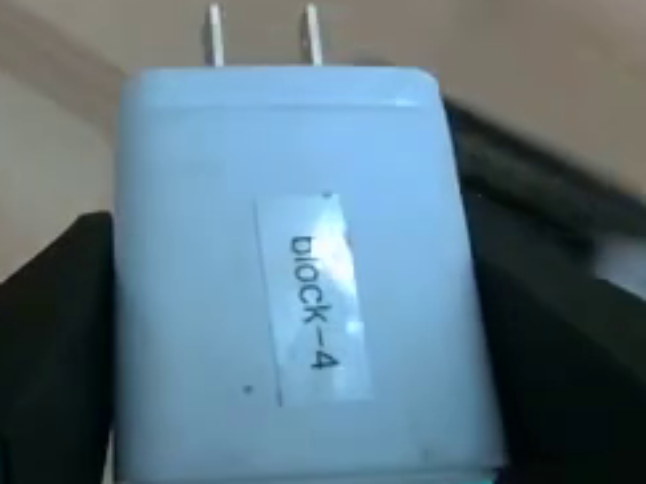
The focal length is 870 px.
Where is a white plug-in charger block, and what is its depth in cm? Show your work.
Location: (307, 394)
Edges: (118, 262), (465, 243)
Size in pixels = √((465 − 118)² + (262 − 243)²) = 348 px
Real size ≈ 3.6 cm
Depth = focal length × real size ÷ size in pixels = 870 × 3.6 ÷ 348 = 9.0 cm
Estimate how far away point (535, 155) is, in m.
0.199
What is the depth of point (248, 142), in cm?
9.2
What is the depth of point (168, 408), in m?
0.081
